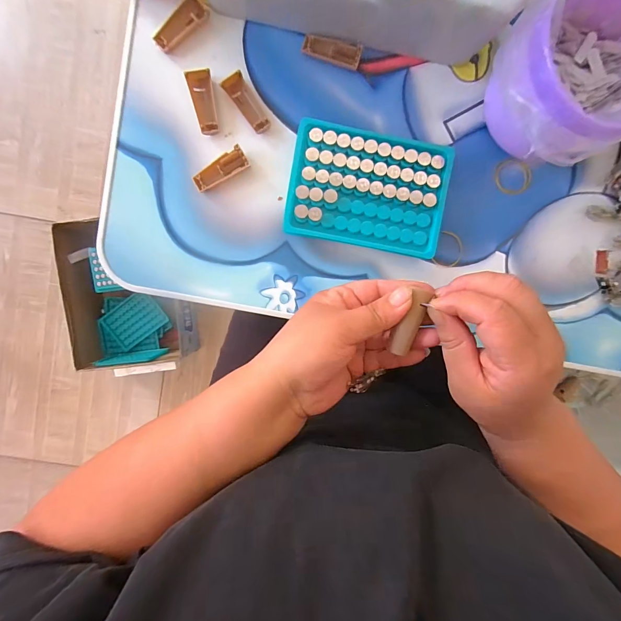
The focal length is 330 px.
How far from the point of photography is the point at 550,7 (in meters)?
0.20

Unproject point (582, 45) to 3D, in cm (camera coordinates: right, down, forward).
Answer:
(20.1, -19.6, 24.4)

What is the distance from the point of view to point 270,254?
29.7 centimetres

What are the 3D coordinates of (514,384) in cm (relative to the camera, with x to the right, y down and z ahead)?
(12.1, 4.4, 19.6)

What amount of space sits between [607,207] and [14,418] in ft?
3.90

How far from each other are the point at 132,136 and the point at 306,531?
1.072ft

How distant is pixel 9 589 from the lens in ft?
0.59

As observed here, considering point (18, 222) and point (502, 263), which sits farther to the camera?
point (18, 222)

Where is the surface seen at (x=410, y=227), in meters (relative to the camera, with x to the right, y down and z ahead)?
(0.086, -0.071, 0.284)

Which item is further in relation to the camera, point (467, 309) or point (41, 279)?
point (41, 279)

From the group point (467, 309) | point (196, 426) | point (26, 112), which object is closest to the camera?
point (467, 309)

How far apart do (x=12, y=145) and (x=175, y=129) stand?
811mm

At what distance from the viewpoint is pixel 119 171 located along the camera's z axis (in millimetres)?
287

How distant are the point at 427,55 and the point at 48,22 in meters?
0.95

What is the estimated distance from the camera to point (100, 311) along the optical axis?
78.0 cm

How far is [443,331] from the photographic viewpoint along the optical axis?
0.733ft

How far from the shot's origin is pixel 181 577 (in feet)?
0.51

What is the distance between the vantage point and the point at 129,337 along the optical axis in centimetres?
76.5

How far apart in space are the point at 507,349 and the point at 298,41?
29.8 cm

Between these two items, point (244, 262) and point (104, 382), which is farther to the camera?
point (104, 382)

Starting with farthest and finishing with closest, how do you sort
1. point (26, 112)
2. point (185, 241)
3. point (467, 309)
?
point (26, 112), point (185, 241), point (467, 309)

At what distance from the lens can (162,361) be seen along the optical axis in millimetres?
695

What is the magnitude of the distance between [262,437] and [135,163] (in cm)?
25.3
